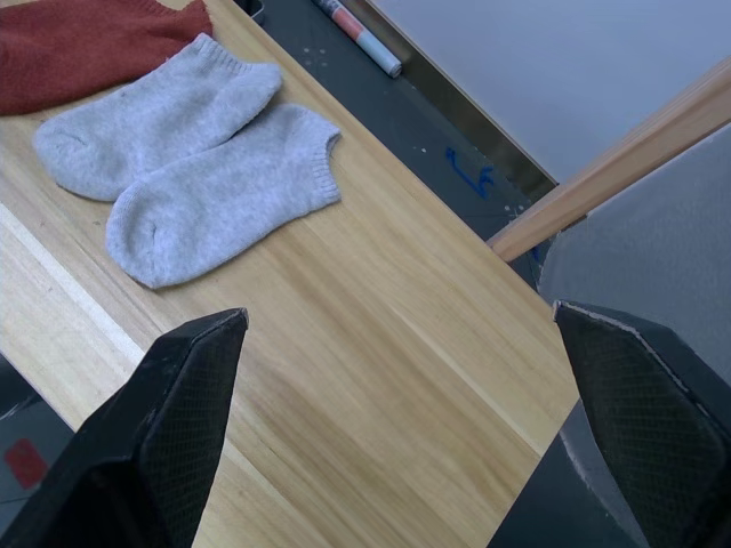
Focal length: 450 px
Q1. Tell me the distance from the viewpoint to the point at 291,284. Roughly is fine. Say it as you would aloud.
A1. two hundred ninety-one millimetres

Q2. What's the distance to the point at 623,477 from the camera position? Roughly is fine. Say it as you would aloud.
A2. seventy-eight millimetres

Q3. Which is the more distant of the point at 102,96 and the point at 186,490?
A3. the point at 102,96

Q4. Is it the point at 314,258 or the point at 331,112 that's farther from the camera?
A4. the point at 331,112

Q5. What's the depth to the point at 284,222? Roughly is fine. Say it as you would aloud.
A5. three hundred seven millimetres

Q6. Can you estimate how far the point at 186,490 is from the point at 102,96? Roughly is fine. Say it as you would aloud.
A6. three hundred twenty-seven millimetres

